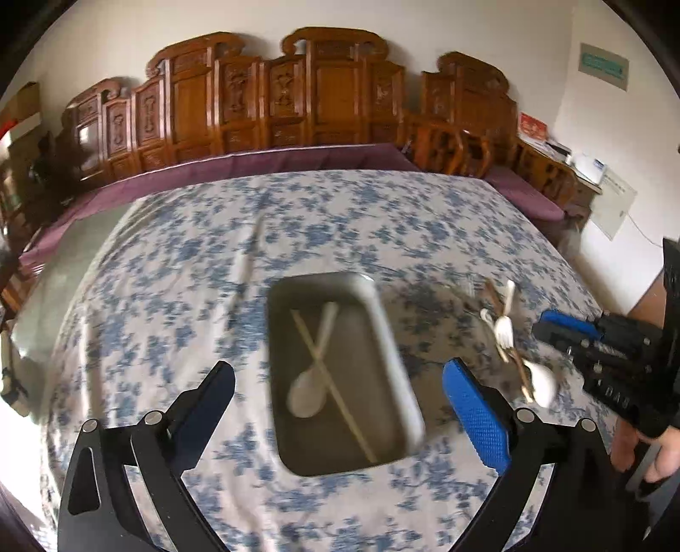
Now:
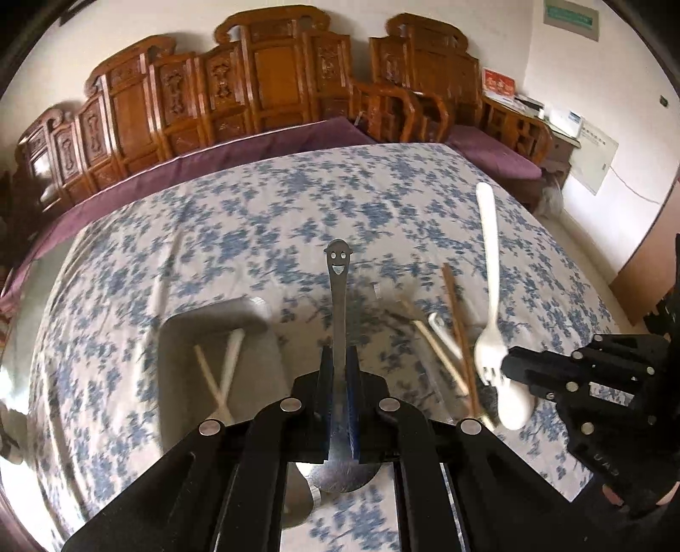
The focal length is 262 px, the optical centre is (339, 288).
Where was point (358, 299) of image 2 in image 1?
[429, 292]
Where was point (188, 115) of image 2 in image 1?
[247, 116]
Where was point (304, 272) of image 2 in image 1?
[384, 267]
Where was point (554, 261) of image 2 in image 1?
[572, 287]
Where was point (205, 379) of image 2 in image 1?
[303, 338]
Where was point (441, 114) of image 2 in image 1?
[483, 153]
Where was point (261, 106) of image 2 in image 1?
[317, 121]
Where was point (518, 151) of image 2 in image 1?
[545, 193]
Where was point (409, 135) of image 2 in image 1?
[454, 169]
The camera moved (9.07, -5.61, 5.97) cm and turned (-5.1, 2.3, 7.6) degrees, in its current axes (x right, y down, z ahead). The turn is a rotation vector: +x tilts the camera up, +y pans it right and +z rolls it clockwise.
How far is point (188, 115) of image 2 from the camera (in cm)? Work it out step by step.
Same point in image 1: (247, 116)
Lens distortion: too large to triangulate
Depth: about 82.5 cm
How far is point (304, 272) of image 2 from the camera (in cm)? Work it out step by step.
Same point in image 1: (384, 267)
Lens distortion: small
With the camera's turn undone = (384, 267) rotated by (5.1, -2.3, -7.6) degrees = (369, 238)
Parallax in x = 369 - 304 = 65 px
Pixels from centre = 369 - 339 = 30 px
Depth = (focal length * move right - pixels from centre * move ahead) / parallax = (262 * 9.07 - 30 * 5.97) / 65 = (2376.34 - 179.1) / 65 = 2197.24 / 65 = 33.8 cm
